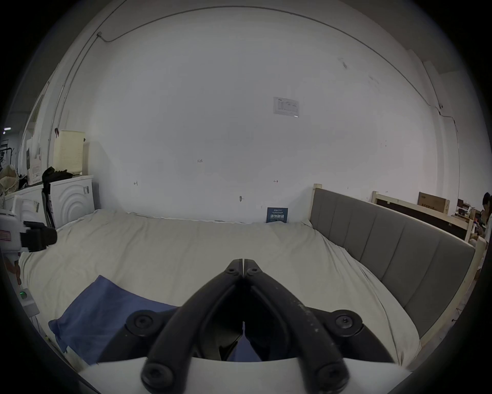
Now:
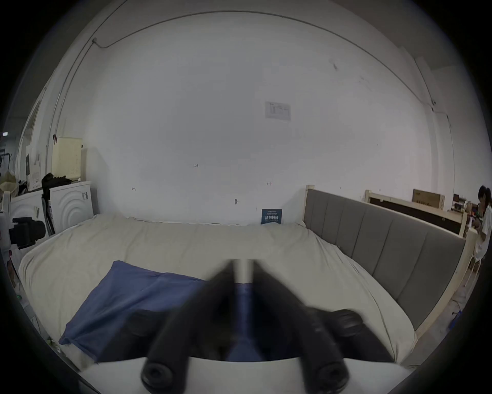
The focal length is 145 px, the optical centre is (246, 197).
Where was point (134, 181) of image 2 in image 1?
[136, 176]
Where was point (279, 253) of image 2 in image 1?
[286, 255]
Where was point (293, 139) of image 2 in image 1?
[301, 136]
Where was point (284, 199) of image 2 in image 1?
[291, 198]
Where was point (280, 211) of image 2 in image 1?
[286, 210]
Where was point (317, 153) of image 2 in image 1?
[325, 151]
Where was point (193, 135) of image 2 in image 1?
[197, 129]
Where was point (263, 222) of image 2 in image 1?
[268, 220]
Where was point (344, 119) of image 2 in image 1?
[353, 118]
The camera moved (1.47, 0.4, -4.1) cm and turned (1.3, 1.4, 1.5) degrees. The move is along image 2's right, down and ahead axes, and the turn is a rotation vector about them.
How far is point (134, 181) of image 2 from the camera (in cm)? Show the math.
Match in image 1: (136, 176)
Lens distortion: too large to triangulate
Estimated depth ≈ 109.8 cm
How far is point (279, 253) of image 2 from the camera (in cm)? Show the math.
Match in image 1: (286, 255)
Lens distortion: small
With the camera's turn undone = (286, 255) rotated by (-1.3, -1.4, -1.5) degrees = (284, 257)
Parallax in x = 284 - 279 = 5 px, too small to triangulate
Estimated depth ≈ 68.5 cm
